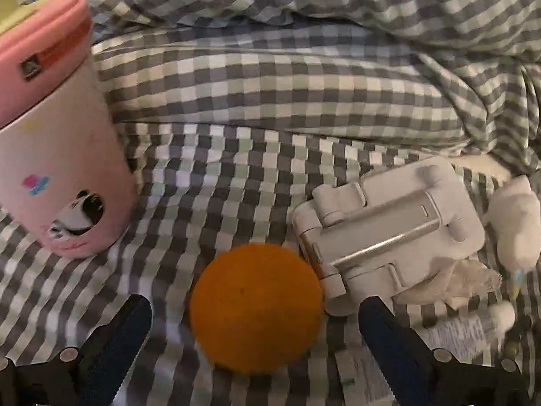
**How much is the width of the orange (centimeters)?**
5.3

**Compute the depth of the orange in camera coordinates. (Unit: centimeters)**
9.3

